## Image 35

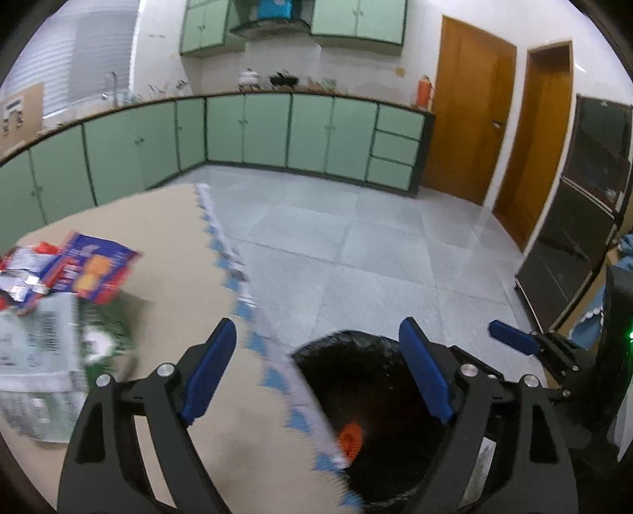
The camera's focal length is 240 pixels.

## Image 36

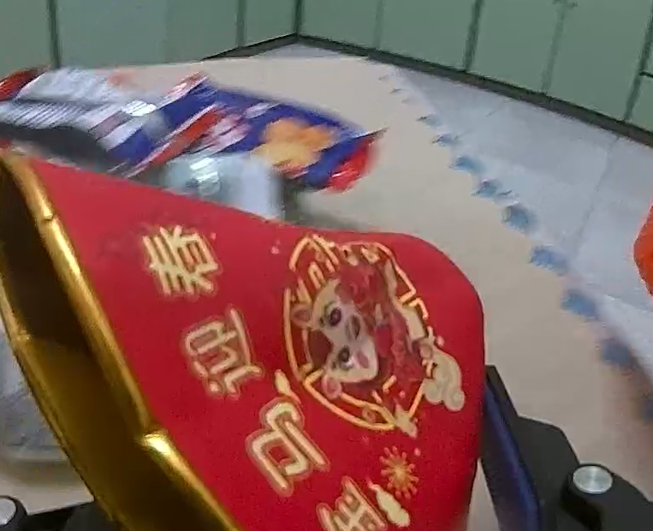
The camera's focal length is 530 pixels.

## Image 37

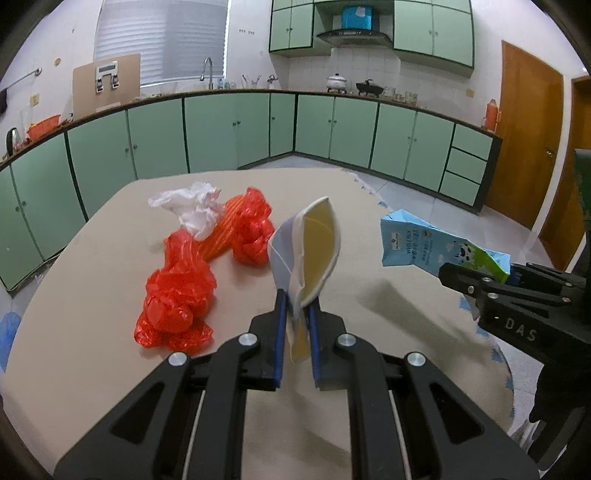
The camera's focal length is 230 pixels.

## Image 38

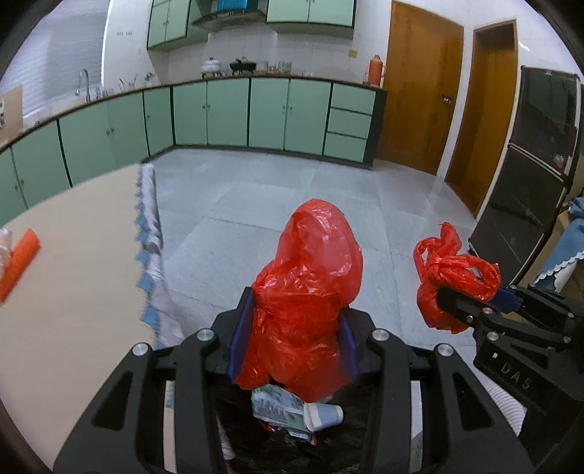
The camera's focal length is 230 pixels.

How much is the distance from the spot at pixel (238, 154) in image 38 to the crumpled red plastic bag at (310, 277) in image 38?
2.11 m
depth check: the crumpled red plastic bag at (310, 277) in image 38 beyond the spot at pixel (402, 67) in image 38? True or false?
false
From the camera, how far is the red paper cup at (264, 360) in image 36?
0.06 m
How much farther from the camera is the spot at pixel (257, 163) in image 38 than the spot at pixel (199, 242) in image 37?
1.56 m
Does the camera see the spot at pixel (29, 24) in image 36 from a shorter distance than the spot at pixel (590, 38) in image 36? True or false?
true
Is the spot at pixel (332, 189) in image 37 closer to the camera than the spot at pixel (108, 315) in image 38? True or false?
false
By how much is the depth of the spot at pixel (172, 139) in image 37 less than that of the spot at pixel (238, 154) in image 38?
0.66 m
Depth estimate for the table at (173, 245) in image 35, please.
0.26 m
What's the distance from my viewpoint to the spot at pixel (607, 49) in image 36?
1.73 m
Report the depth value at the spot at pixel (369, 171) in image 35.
1.94 m
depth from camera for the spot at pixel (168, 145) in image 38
2.04 m
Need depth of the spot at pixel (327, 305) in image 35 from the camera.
0.91 m
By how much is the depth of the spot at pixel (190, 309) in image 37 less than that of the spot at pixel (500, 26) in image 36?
1.80 m
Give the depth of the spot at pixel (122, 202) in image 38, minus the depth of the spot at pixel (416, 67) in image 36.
-2.03 m
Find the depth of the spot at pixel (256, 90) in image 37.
1.71 m
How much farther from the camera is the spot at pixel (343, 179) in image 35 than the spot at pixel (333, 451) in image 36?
1.98 m
